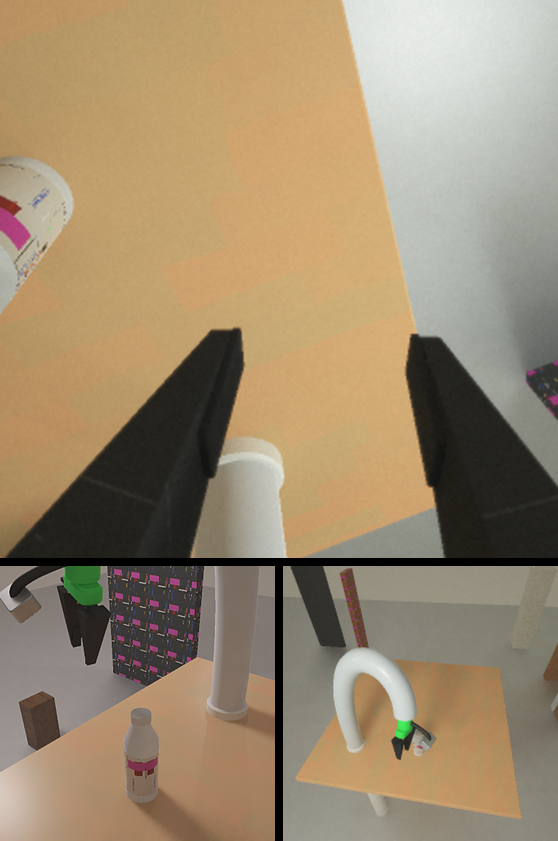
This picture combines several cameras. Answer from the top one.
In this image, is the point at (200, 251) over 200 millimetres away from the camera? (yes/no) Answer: Yes
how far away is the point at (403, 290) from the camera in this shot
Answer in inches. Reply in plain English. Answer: The point at (403, 290) sits 14.3 inches from the camera.
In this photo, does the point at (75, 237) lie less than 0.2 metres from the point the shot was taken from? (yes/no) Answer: No
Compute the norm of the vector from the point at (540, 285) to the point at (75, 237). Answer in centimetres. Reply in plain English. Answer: A straight line from the point at (540, 285) to the point at (75, 237) would be 160.8 centimetres long.
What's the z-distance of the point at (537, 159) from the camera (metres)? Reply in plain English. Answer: Looking through the camera, the point at (537, 159) is about 1.234 metres away.
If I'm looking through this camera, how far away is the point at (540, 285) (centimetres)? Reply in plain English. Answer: Seen from the camera, the point at (540, 285) lies at a depth of 149.1 centimetres.
